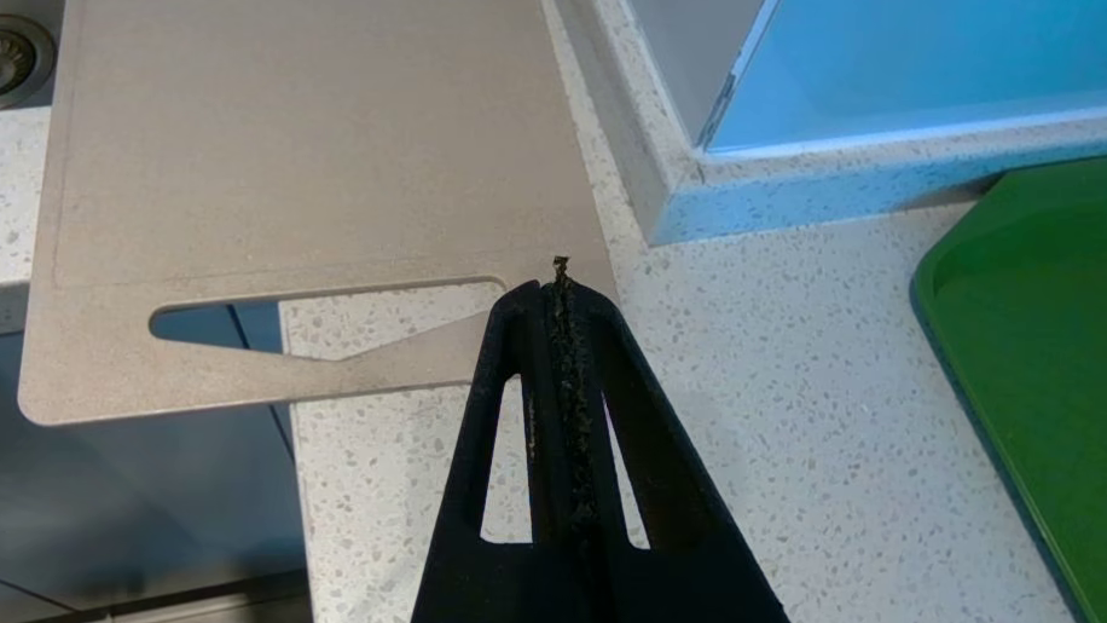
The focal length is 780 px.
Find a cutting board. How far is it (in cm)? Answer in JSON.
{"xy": [307, 103], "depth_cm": 35.7}
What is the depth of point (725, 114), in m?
0.289
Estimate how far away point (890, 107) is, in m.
0.306
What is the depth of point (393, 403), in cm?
30.1
